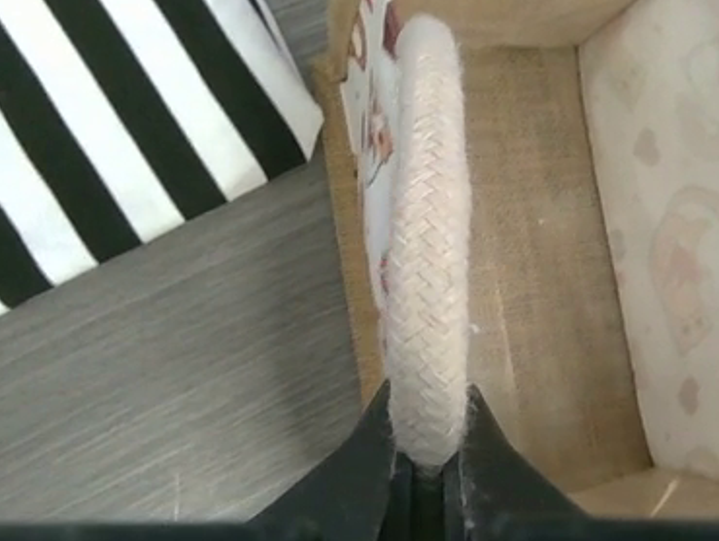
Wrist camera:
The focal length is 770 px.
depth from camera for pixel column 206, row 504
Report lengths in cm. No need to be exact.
33 cm

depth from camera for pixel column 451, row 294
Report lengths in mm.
100 mm

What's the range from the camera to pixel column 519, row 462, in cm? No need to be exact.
10 cm

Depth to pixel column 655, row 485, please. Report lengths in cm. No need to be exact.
32 cm

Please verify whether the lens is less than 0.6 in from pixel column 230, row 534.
no

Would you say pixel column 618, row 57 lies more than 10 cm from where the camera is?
yes

